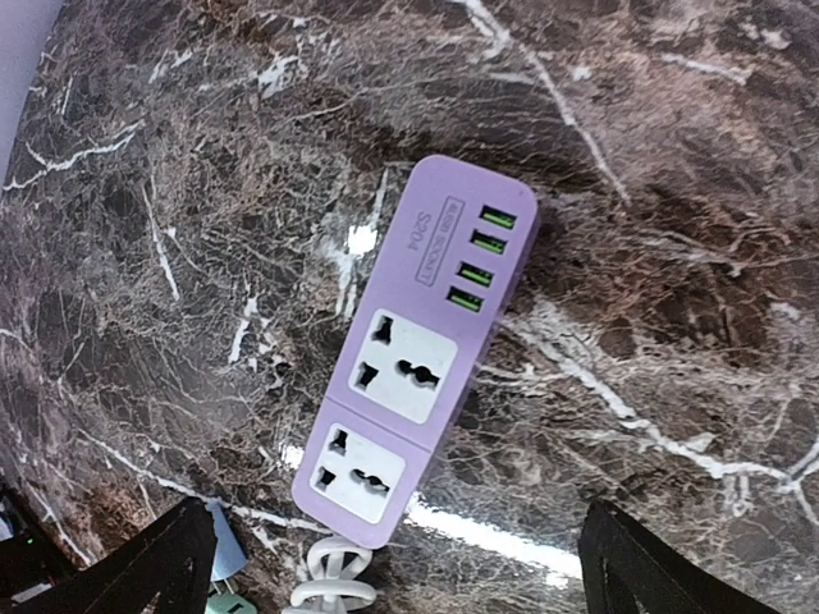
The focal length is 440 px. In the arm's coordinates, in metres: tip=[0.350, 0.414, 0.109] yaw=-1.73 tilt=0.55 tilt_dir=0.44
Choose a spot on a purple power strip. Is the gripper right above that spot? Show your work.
Purple power strip: at (458, 239)
Going straight down, the gripper lands at: (470, 428)
Gap right in the image ≈ 0.001 m
Gap up in the image ≈ 0.076 m
Image right, in the arm's axes = (cos(yaw), sin(yaw)) = (cos(-1.73), sin(-1.73)) = (-0.159, -0.987)
Image up, in the arm's axes = (-sin(yaw), cos(yaw)) = (0.987, -0.159)
Move = gap right × image right + gap up × image up = 0.001 × (-0.159, -0.987) + 0.076 × (0.987, -0.159) = (0.075, -0.013) m
Goal = tip + move = (0.350, 0.414) + (0.075, -0.013) = (0.425, 0.401) m
Length of the move = √(0.075² + (-0.013)²) = 0.076 m
Lined up (within 0.02 m)? 0.076 ≥ 0.02, so no
